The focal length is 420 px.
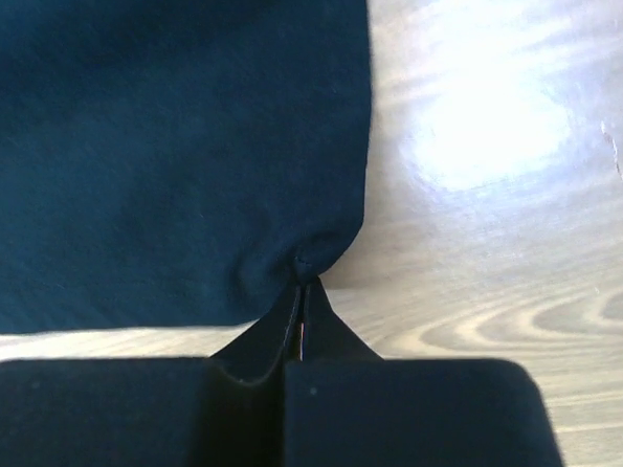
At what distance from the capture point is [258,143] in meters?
0.128

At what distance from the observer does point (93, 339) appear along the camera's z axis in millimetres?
178

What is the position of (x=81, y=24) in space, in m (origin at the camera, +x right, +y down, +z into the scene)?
(-0.064, -0.058, 0.115)

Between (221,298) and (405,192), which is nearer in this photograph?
(405,192)

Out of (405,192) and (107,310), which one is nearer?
(405,192)

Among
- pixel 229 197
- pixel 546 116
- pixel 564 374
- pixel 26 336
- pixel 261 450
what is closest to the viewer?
pixel 261 450

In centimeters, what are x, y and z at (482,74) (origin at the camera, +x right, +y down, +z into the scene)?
(4.7, -4.4, 11.3)

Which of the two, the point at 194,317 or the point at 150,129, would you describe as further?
the point at 194,317

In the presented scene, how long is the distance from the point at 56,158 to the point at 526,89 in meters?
0.148

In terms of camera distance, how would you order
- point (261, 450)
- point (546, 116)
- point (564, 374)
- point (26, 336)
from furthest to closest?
point (26, 336), point (564, 374), point (546, 116), point (261, 450)

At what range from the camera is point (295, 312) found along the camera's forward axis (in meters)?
0.110

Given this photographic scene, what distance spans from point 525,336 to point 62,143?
6.95 inches

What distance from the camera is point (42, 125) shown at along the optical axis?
0.133 metres

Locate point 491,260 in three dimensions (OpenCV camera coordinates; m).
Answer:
(0.062, 0.009, 0.140)

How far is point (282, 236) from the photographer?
140mm

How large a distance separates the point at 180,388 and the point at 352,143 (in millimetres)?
102

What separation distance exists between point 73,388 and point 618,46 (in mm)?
139

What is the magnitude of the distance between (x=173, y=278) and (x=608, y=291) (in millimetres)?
156

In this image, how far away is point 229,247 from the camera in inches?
5.71

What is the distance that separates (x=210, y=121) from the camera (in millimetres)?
127

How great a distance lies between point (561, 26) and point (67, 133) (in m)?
0.148

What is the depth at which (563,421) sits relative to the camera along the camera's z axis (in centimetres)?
17.2

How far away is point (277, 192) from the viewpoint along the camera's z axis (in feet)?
0.438
